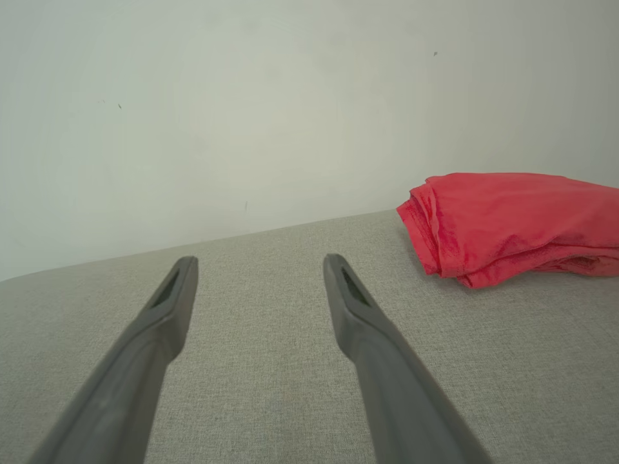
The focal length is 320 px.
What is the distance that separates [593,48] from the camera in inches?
22.10

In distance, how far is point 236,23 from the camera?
1.710 feet

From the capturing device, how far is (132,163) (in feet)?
2.016

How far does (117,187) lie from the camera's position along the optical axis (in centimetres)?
63.5

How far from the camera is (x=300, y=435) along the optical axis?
0.699ft

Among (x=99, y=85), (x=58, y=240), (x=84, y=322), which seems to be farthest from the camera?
(x=58, y=240)

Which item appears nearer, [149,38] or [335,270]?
[335,270]

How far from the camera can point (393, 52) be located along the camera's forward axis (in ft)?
1.818

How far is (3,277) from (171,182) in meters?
0.568

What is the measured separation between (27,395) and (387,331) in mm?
359

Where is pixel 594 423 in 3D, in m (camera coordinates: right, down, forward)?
(0.169, 0.114, 0.198)

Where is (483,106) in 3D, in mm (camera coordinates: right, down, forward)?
(309, -224, 596)

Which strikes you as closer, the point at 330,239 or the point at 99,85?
the point at 330,239

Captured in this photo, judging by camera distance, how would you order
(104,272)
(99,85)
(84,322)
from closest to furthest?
(84,322), (104,272), (99,85)

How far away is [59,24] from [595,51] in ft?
3.053

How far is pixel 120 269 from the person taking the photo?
0.459 meters

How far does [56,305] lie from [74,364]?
152 mm

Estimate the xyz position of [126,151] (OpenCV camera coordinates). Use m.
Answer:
(-0.371, -0.164, 0.604)

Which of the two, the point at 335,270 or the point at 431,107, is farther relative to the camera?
the point at 431,107

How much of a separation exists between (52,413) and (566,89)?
0.854 m

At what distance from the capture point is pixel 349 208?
67.0 centimetres

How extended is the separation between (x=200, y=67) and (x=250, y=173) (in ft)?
0.695

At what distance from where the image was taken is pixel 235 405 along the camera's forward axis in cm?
23.4
